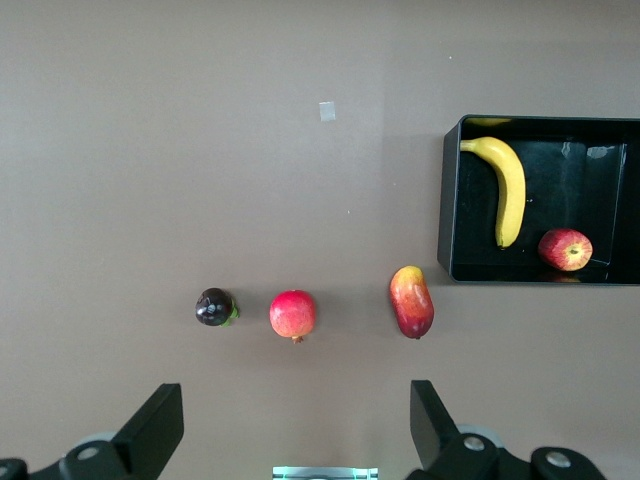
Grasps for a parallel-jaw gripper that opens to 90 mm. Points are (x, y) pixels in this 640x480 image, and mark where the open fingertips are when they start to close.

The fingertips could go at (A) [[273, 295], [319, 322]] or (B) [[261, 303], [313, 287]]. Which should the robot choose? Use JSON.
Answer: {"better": "A", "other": "slips"}

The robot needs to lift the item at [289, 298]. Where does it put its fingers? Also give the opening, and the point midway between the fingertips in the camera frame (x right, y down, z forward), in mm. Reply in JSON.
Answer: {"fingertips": [[266, 306], [319, 319]], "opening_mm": 90, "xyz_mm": [-49, 114, 642]}

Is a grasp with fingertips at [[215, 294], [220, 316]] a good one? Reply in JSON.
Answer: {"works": false, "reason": "too_narrow"}

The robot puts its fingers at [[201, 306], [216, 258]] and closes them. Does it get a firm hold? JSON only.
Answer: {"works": false, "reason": "finger_hits_object"}

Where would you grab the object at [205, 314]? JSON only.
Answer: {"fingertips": [[198, 289], [236, 322]]}

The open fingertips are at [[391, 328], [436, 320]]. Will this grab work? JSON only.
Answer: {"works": true}

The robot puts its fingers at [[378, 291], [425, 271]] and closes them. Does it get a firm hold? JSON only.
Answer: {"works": false, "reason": "slips"}

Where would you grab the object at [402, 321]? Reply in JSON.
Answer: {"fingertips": [[387, 308], [434, 295]]}

